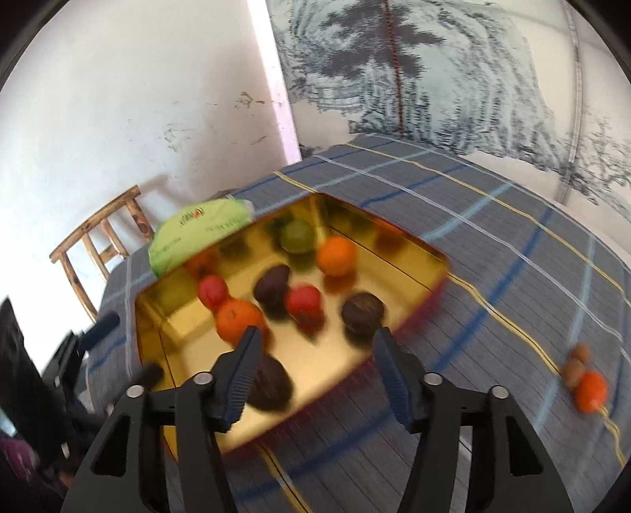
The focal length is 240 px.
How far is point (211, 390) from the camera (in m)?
0.068
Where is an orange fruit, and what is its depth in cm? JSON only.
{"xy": [336, 259], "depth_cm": 21.8}
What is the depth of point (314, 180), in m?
0.415
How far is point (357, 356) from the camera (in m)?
0.176
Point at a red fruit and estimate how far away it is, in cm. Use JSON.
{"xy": [211, 289], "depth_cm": 21.2}
